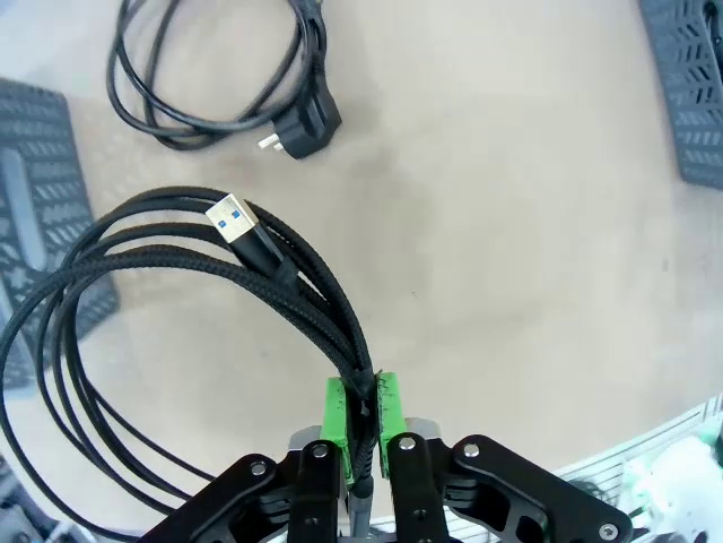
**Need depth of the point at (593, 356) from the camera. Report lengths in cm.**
Close to 31.4 cm.

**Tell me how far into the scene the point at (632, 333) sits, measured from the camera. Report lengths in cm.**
The point at (632, 333) sits about 30.8 cm away.

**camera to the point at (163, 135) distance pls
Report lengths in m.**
Maybe 0.255 m.

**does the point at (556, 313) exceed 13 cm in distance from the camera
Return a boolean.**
true

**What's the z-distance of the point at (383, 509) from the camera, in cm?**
Roughly 35.8 cm.

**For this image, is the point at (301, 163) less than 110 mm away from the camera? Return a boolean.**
false

